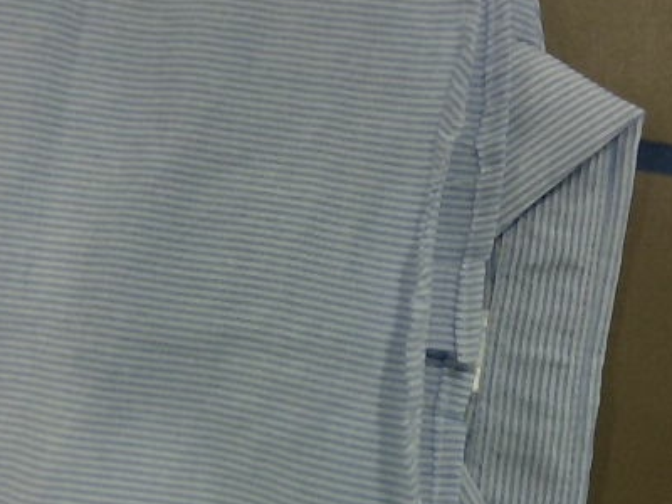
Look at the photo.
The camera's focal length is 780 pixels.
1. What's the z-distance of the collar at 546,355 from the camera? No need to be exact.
~23 centimeters
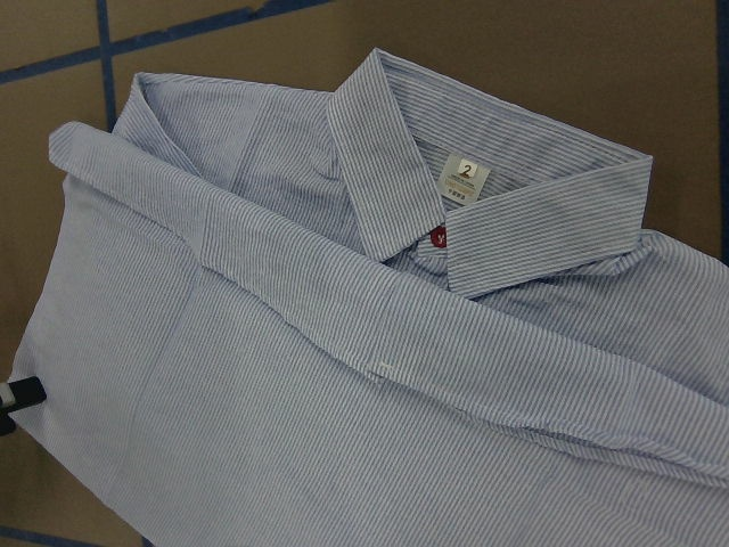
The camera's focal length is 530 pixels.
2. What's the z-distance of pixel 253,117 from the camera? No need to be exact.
~34 centimeters
